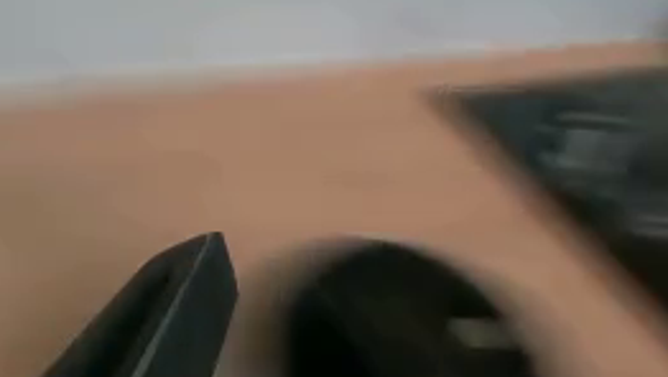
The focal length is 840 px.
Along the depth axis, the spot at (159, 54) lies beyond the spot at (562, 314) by 21 cm.
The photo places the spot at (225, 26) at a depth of 84 cm.
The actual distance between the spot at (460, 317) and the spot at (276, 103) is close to 50 cm.
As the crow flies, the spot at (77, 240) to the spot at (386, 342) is 33 cm.
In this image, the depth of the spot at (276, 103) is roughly 84 cm.
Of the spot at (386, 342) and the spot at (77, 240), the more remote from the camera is the spot at (77, 240).
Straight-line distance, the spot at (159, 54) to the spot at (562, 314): 45 cm.
